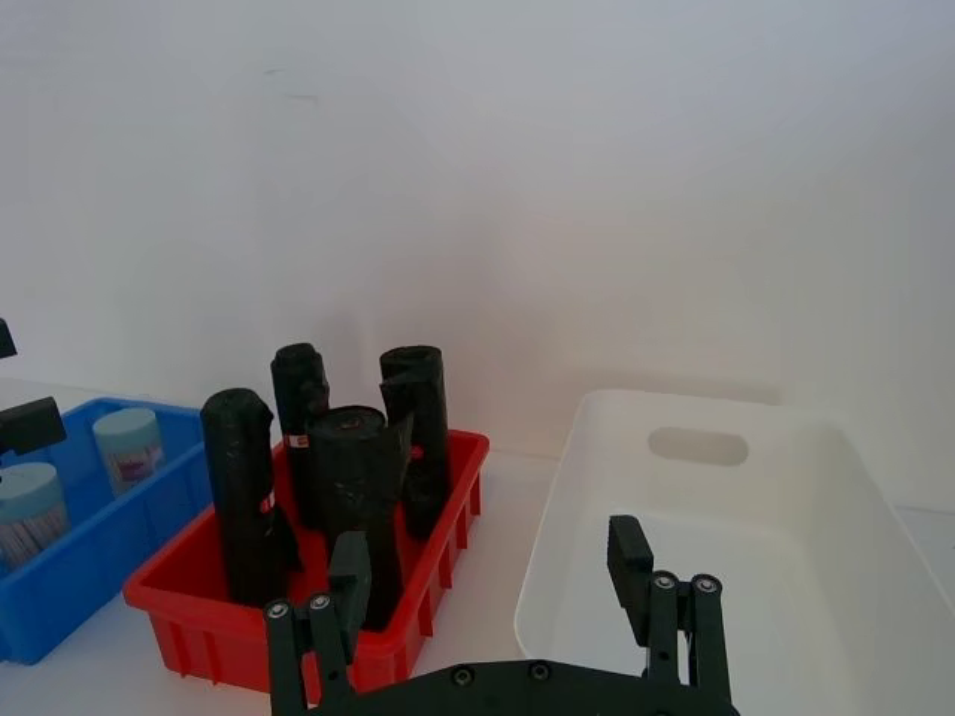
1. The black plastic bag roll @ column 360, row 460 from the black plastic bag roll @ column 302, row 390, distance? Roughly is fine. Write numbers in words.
fourteen centimetres
